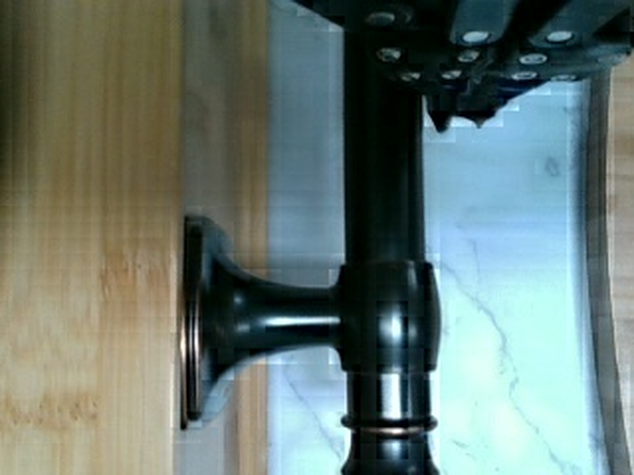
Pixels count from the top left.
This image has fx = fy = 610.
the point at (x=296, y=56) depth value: 23.1 cm
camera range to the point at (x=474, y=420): 21.6 cm
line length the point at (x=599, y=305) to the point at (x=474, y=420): 6.0 cm
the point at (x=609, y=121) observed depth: 21.9 cm
